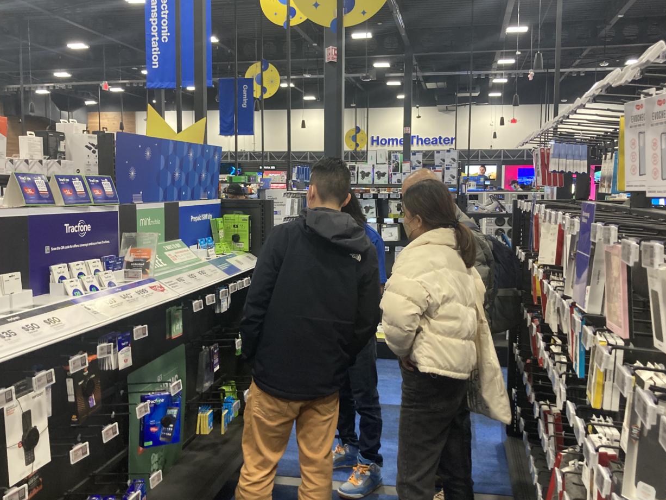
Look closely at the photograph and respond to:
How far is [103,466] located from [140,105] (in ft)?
83.8

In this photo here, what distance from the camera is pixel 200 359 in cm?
348

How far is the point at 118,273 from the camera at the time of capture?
2731 millimetres

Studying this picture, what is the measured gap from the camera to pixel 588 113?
89.3 inches

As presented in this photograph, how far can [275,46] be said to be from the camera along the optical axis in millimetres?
17242

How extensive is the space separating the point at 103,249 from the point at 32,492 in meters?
1.18

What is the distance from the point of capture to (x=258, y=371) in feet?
8.43

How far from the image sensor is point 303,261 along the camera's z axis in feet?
8.14

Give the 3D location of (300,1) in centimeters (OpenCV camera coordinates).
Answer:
(-25, -195, 444)

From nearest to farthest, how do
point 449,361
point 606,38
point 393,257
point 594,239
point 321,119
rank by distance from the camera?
1. point 594,239
2. point 449,361
3. point 393,257
4. point 606,38
5. point 321,119

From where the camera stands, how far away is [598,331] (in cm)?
164

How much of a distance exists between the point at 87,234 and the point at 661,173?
231cm

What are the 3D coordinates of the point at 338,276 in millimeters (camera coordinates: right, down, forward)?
(28, 120, 2542)

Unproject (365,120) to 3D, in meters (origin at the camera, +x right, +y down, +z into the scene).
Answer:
(1.39, -5.50, 23.92)

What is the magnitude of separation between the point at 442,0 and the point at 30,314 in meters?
13.9

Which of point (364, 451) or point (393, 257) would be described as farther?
point (393, 257)

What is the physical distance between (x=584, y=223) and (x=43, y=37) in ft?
61.6

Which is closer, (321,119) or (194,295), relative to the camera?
(194,295)

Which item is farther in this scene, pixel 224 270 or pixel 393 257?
pixel 393 257

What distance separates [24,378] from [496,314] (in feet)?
8.65

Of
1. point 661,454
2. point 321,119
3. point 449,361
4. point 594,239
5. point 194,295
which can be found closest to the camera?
point 661,454

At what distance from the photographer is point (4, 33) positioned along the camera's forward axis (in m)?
16.3

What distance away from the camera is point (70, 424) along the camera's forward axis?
90.4 inches
